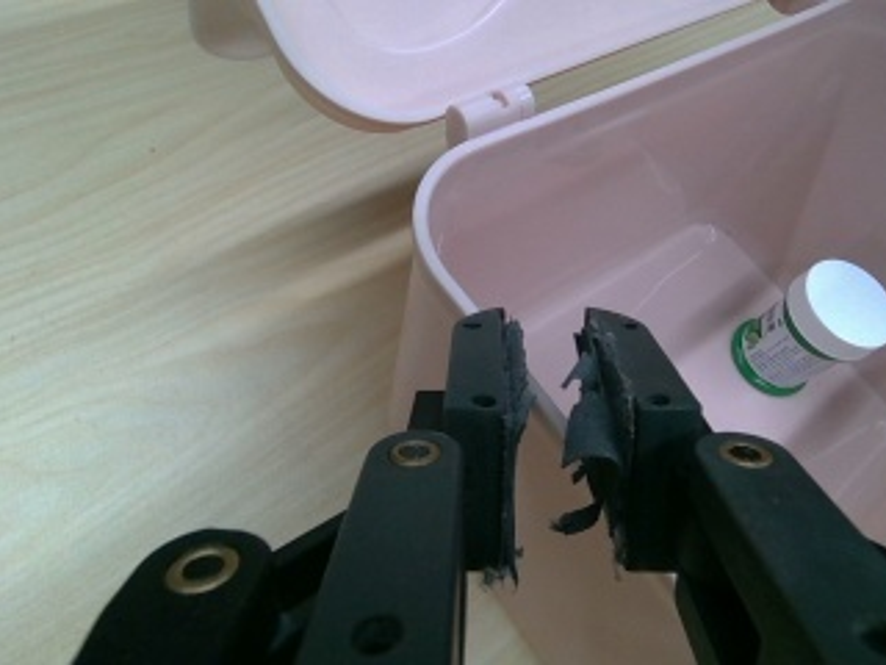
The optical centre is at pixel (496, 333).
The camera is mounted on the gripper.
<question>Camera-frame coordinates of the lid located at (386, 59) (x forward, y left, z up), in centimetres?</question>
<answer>18.2, 3.3, 8.3</answer>
